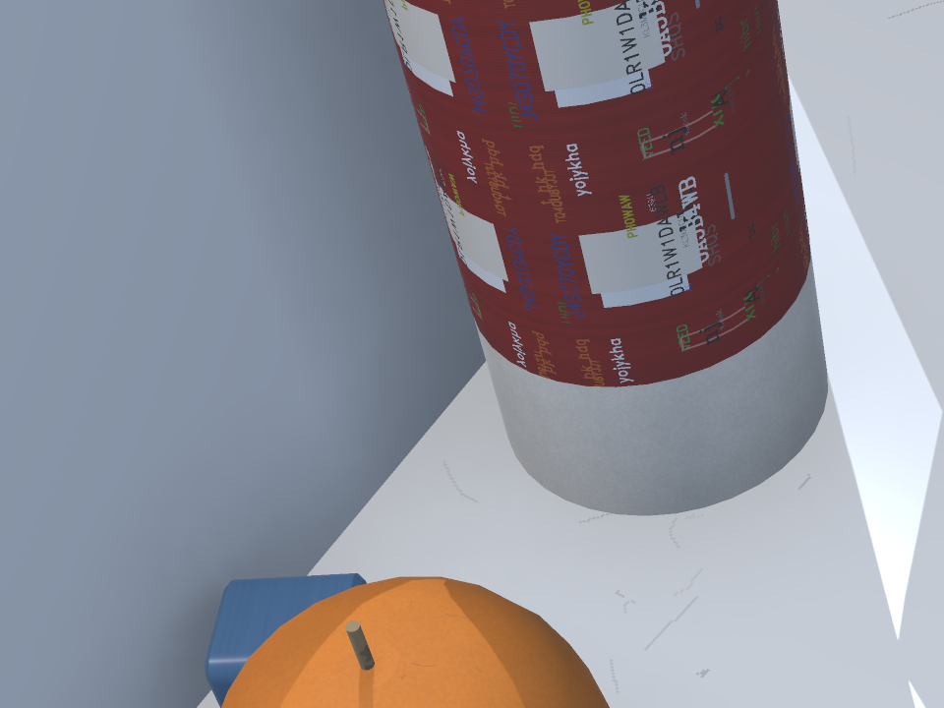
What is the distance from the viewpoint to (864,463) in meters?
0.453

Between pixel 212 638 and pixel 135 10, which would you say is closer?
pixel 135 10

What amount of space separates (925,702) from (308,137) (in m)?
0.169

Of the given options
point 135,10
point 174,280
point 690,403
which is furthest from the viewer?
point 690,403

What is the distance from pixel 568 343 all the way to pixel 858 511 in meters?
0.075

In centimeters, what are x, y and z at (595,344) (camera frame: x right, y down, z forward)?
(2.5, -0.2, 42.2)

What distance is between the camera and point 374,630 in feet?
1.165

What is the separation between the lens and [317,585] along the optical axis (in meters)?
0.426

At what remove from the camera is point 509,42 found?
37.4cm

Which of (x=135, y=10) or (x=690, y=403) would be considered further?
(x=690, y=403)

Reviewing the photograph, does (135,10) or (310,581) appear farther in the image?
(310,581)

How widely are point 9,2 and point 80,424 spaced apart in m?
0.084

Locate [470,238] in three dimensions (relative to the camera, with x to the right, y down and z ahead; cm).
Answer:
(0.0, -2.4, 42.2)

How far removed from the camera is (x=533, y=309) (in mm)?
422

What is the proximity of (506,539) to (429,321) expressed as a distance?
0.056m

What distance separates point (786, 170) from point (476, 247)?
0.213ft

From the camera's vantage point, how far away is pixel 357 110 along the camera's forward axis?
0.438 metres

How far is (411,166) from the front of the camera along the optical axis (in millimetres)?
459

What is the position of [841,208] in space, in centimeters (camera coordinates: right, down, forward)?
(9.3, -3.7, 51.8)

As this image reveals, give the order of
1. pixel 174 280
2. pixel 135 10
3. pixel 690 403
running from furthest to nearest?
pixel 690 403
pixel 174 280
pixel 135 10

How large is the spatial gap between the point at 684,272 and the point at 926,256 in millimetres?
112

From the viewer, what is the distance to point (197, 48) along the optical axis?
1.286ft

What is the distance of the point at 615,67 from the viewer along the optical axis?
37.6 centimetres
